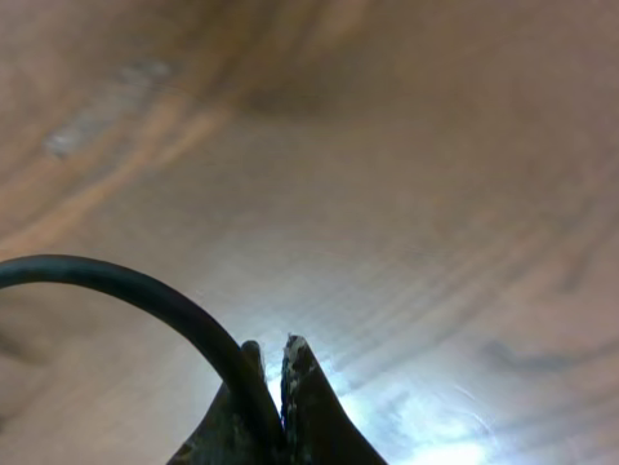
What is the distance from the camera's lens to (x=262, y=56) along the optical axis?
22.1cm

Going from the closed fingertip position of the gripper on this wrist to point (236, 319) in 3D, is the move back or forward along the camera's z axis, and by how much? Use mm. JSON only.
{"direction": "forward", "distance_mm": 141}

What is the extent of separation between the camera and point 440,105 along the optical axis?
0.227 metres

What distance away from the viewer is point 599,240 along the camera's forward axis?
0.778ft

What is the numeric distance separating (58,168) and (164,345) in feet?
0.388

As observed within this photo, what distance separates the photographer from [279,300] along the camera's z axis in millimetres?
235

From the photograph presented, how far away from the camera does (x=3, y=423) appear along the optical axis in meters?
0.238

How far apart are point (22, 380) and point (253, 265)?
0.159 metres

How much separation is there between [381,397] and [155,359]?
13.1 cm

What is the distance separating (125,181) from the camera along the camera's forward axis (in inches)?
8.87

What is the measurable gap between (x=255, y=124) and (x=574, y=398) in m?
0.230

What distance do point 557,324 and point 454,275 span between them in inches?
2.43

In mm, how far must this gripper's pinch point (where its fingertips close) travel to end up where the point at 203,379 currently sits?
161

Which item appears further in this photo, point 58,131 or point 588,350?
point 588,350

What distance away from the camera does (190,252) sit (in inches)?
9.08

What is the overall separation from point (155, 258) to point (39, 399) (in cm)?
11.6

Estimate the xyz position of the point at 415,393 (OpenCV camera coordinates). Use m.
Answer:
(0.059, 0.090, 0.243)

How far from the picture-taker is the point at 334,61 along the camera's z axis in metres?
0.223

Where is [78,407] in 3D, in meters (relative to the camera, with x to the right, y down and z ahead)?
(-0.140, 0.106, 0.238)

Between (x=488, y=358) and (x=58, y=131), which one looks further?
(x=488, y=358)

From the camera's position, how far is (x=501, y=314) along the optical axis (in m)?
0.240

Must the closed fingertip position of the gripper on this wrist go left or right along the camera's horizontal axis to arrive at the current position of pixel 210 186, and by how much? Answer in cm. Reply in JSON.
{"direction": "left", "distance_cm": 4.4}

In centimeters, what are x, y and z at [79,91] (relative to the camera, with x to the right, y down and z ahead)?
(-12.8, -7.9, 21.9)

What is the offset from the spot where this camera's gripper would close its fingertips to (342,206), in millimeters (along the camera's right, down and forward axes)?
(28, -49, 136)
